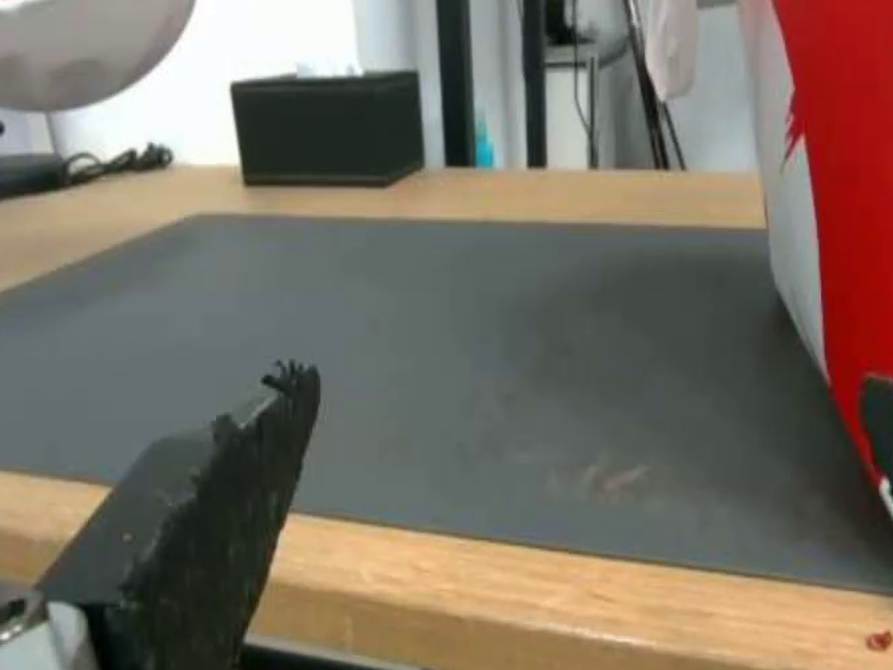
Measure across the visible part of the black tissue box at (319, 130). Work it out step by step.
True size ~ 22.8 cm
Opposite edges: (237, 135), (421, 126)
Apparent size = sqrt((421 - 237)**2 + (135 - 126)**2) = 184 px
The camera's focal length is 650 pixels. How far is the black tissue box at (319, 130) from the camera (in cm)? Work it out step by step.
Distance from the camera = focal length * true size / apparent size = 650 * 22.8 / 184 = 80.5 cm
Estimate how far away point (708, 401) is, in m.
0.347
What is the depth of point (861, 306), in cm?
23.1
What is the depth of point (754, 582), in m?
0.246
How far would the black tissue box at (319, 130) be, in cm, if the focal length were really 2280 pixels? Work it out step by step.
Distance from the camera = focal length * true size / apparent size = 2280 * 22.8 / 184 = 282.5 cm
